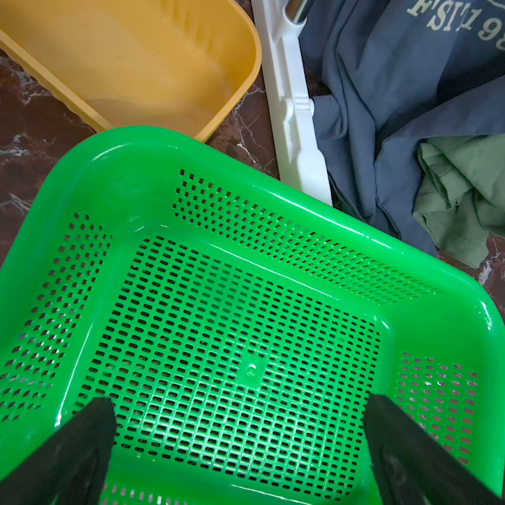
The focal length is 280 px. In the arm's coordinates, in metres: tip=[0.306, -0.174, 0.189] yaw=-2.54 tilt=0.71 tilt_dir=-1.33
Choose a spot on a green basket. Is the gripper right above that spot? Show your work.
Green basket: pixel (191, 293)
Going straight down, the gripper lands at: (184, 346)
Offset right in the picture ≈ 0.004 m
Offset up in the picture ≈ 0.045 m
Picture right, in the arm's axes = (cos(yaw), sin(yaw)) = (cos(-2.54), sin(-2.54)) = (-0.824, -0.566)
Picture up, in the arm's axes = (-sin(yaw), cos(yaw)) = (0.566, -0.824)
Move = offset right × picture right + offset up × picture up = 0.004 × (-0.824, -0.566) + 0.045 × (0.566, -0.824) = (0.022, -0.039) m
Goal = tip + move = (0.306, -0.174) + (0.022, -0.039) = (0.328, -0.213) m
Distance to move = √(0.022² + (-0.039)²) = 0.045 m
Lined up (within 0.02 m)? 0.045 ≥ 0.02, so no
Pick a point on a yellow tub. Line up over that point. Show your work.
Yellow tub: pixel (137, 62)
Going straight down, the gripper lands at: (184, 346)
Offset right in the picture ≈ -0.056 m
Offset up in the picture ≈ 0.259 m
Picture right, in the arm's axes = (cos(yaw), sin(yaw)) = (cos(-2.54), sin(-2.54)) = (-0.824, -0.566)
Picture up, in the arm's axes = (-sin(yaw), cos(yaw)) = (0.566, -0.824)
Move = offset right × picture right + offset up × picture up = -0.056 × (-0.824, -0.566) + 0.259 × (0.566, -0.824) = (0.193, -0.182) m
Goal = tip + move = (0.306, -0.174) + (0.193, -0.182) = (0.499, -0.356) m
Distance to move = √(0.193² + (-0.182)²) = 0.265 m
Lined up already (within 0.02 m)? 0.265 ≥ 0.02, so no
